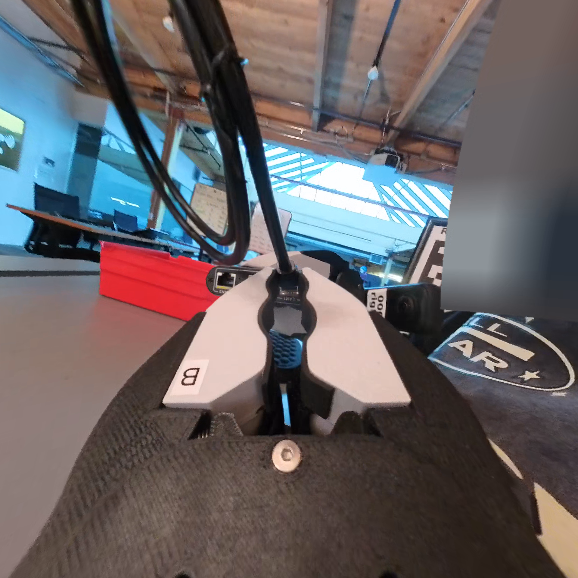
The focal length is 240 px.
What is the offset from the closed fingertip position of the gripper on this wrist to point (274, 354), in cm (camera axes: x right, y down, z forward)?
(-1.4, 7.6, 10.0)

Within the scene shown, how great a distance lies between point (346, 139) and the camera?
4.08 metres

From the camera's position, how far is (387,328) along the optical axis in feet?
0.28

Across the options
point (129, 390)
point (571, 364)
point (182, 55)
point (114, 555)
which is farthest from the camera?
point (182, 55)

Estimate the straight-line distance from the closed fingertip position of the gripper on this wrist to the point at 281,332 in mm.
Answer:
78

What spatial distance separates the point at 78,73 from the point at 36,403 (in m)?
6.54

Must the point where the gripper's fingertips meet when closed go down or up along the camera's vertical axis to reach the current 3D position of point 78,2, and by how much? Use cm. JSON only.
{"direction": "up", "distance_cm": 5.1}

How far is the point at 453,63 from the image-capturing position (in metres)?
2.58

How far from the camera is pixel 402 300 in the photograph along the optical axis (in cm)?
22.8

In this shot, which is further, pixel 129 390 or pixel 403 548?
pixel 129 390

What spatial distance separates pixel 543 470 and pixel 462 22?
3279 mm

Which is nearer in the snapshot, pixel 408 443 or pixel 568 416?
pixel 408 443

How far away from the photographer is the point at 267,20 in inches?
107.33

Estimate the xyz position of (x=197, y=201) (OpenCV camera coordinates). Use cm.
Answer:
(-59.3, -56.5, 156.3)

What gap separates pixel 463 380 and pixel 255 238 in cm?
151.9

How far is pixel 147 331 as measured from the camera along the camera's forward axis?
362 millimetres

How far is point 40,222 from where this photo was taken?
2125 millimetres

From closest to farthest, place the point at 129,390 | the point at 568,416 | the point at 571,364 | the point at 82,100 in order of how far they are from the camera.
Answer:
the point at 129,390, the point at 568,416, the point at 571,364, the point at 82,100

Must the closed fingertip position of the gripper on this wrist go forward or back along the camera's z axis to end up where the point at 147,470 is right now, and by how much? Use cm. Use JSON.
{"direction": "back", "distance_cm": 9.6}

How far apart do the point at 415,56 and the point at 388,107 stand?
81.6 centimetres

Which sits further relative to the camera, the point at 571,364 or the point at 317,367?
the point at 571,364

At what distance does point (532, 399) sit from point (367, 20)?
3666 millimetres

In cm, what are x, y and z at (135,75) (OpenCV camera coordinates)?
(-267.5, -372.3, 422.1)

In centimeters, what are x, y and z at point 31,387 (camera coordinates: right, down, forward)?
(-20.5, 7.9, 19.3)

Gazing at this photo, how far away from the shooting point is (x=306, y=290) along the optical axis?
107mm

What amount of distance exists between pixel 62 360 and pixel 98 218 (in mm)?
5896

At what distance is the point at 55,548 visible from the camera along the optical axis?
0.135ft
